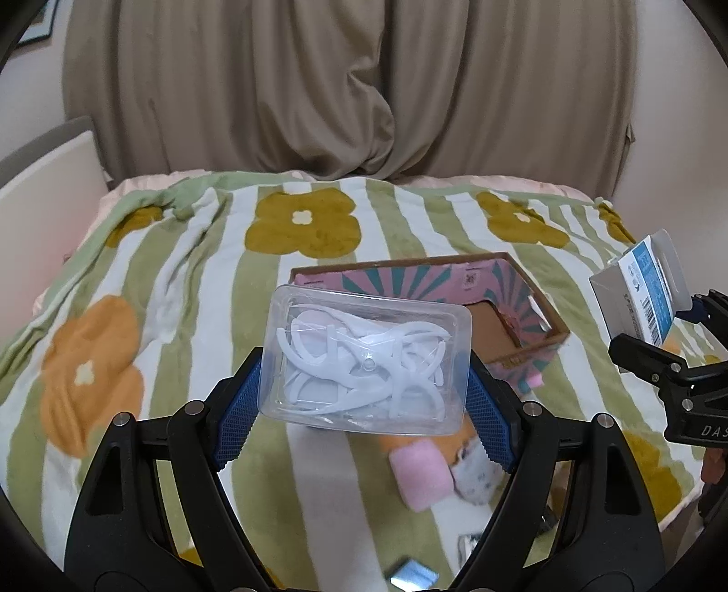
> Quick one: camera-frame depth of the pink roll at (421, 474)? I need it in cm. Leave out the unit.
23.1
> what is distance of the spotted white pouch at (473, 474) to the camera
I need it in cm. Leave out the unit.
23.6
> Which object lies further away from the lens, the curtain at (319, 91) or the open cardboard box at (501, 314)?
curtain
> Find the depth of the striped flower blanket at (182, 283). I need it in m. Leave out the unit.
0.441
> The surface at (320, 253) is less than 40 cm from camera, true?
no
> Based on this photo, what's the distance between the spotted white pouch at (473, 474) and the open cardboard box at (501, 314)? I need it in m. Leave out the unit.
0.265
